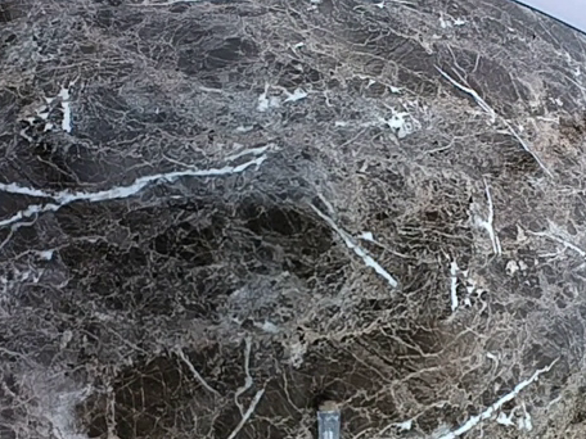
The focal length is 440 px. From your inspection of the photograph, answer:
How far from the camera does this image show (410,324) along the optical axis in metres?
0.306

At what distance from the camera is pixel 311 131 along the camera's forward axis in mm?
335

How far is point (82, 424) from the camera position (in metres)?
0.222

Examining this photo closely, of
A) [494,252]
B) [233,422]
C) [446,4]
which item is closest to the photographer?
[233,422]

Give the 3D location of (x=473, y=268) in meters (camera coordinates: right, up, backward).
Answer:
(0.148, -0.039, -0.339)

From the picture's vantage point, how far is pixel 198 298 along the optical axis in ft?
0.883

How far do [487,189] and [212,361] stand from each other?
0.909ft

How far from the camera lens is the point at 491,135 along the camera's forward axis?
398mm

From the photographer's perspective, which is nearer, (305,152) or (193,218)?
(193,218)

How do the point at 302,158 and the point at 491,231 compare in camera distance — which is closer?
the point at 302,158

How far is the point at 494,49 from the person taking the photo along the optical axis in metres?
0.453

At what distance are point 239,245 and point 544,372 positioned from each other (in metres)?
0.285

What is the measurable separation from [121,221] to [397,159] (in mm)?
217

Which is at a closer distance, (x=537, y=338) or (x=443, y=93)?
(x=537, y=338)

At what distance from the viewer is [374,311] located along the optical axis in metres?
0.301

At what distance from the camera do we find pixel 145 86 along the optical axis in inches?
12.13

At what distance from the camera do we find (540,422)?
312mm

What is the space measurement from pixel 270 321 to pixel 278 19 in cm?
25.9

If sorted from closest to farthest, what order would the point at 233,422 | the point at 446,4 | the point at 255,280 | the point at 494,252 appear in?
the point at 233,422 → the point at 255,280 → the point at 494,252 → the point at 446,4

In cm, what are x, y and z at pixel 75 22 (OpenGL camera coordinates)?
(-17.8, 16.6, -31.0)

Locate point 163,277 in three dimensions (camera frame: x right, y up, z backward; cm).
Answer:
(-8.1, -3.6, -26.7)

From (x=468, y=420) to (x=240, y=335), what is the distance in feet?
0.613

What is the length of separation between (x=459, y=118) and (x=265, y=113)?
189 mm
